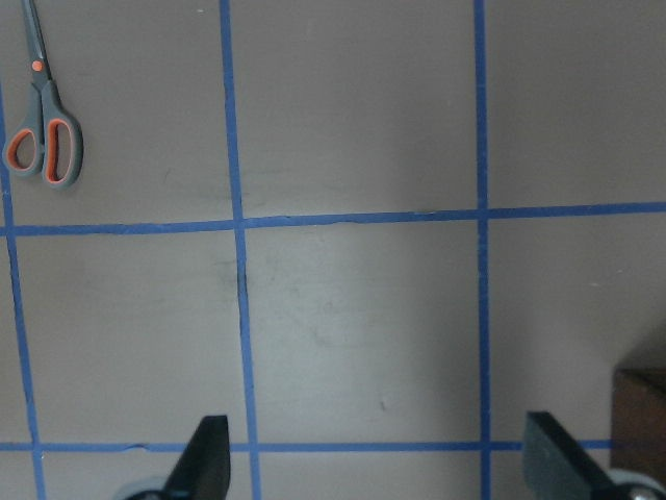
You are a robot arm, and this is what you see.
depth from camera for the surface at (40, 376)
50.9 cm

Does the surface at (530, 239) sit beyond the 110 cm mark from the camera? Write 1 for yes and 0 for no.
0

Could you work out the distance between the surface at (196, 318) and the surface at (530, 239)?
33.9 cm

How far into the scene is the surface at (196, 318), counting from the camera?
49.0 cm

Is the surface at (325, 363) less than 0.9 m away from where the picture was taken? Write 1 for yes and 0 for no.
1

